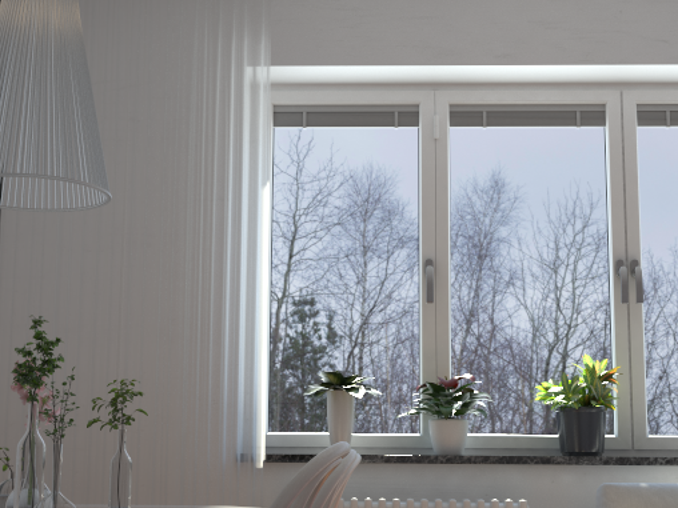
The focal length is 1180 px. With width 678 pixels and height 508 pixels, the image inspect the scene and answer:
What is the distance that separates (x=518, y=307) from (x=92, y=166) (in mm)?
2863

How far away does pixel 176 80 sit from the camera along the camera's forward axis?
15.1 ft

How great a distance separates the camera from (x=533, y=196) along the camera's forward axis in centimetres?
480

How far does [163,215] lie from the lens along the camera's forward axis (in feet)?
14.7

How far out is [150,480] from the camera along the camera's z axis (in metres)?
4.34

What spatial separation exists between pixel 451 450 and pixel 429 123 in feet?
4.38

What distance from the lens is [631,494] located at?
4.01 m

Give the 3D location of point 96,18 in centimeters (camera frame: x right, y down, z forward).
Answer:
(-95, -92, 463)

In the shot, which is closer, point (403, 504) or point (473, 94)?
point (403, 504)

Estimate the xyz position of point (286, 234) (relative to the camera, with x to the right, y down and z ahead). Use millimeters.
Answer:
(-214, -81, 4807)

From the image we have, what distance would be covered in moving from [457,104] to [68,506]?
2956mm

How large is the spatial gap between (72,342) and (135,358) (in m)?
0.24

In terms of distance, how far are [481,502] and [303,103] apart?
1.78 metres

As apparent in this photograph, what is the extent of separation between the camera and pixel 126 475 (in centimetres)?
245

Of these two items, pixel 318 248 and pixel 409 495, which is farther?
pixel 318 248

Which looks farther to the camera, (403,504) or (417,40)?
(417,40)

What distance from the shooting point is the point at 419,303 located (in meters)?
4.74

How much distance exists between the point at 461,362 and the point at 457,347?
0.20 ft

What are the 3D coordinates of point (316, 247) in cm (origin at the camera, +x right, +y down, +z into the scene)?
(-9, -3, 479)

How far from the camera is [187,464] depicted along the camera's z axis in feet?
14.2

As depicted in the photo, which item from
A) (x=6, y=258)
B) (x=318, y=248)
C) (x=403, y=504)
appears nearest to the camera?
(x=403, y=504)

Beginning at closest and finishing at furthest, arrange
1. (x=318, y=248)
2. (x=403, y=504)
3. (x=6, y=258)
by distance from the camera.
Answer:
(x=403, y=504) < (x=6, y=258) < (x=318, y=248)

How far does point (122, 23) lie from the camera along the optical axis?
15.2 ft
